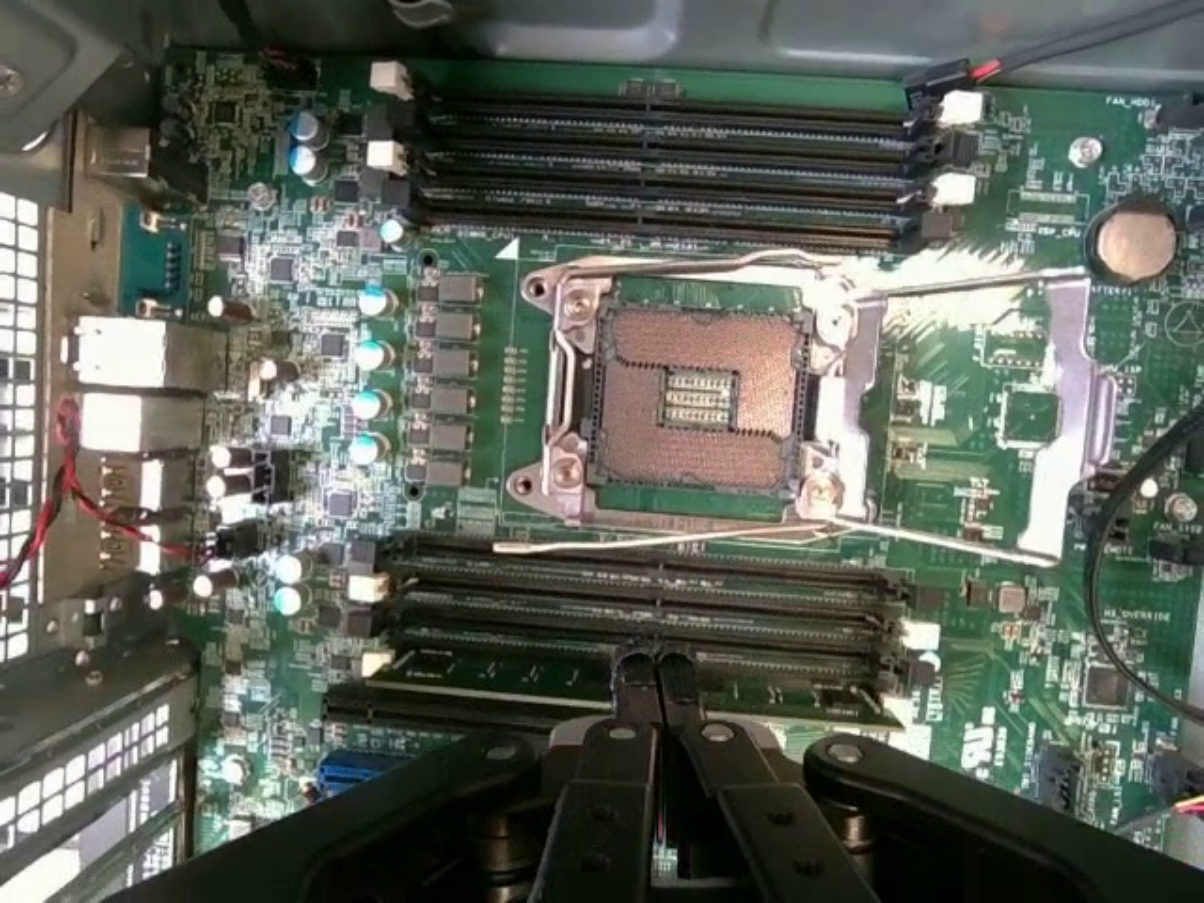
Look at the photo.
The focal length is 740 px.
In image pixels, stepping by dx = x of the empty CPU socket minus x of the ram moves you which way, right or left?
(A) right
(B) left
A
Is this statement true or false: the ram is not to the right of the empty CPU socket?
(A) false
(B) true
B
